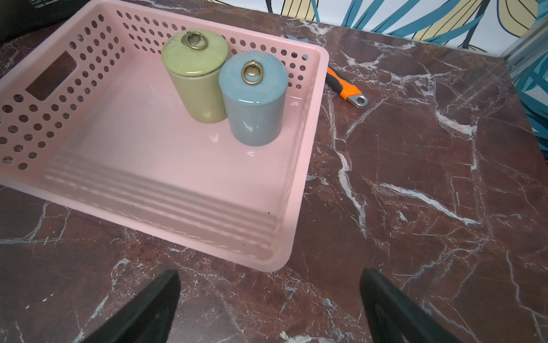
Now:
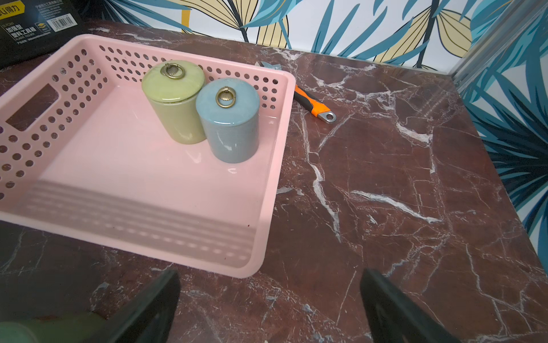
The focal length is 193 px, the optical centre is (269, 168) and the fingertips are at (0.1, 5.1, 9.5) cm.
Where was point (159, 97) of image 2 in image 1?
[179, 70]
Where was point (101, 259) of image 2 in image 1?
[121, 236]
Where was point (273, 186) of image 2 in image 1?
[302, 174]
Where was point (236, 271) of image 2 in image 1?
[259, 263]
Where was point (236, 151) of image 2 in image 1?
[258, 133]
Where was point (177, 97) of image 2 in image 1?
[199, 71]
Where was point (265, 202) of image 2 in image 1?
[292, 192]
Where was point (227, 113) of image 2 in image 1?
[252, 90]
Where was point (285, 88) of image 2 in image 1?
[317, 65]
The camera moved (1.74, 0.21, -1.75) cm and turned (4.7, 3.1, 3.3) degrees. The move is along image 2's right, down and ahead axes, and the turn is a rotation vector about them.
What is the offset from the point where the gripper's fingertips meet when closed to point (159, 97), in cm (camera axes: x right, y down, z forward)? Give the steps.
In image 1: (179, 70)
Lens distortion: small
Without the rotation = (179, 70) rotated by (-4.7, -3.1, -3.3) degrees = (164, 92)
Parallax in x = 164 - 159 = 5 px, too small to triangulate
Estimated depth ≈ 23.7 cm
Right of the camera ≈ -13.5 cm
Down from the camera ≈ -8.2 cm
Offset = (right, down, depth) - fingertips = (-13.5, -8.2, 23.7) - (0.1, 5.1, 9.5) = (-13.6, -13.3, 14.2) cm
Between the fingers? no
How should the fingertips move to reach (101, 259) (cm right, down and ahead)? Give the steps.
In image 1: (121, 236)
Lens distortion: small
Without the rotation = (121, 236) rotated by (-4.7, -3.1, -3.3) degrees = (103, 268)
Parallax in y = 268 - 259 = 9 px, too small to triangulate
Estimated depth ≈ 22.9 cm
Right of the camera ≈ -20.0 cm
Down from the camera ≈ 10.1 cm
Offset = (right, down, depth) - fingertips = (-20.0, 10.1, 22.9) - (0.1, 5.1, 9.5) = (-20.1, 5.0, 13.4) cm
Between the fingers? no
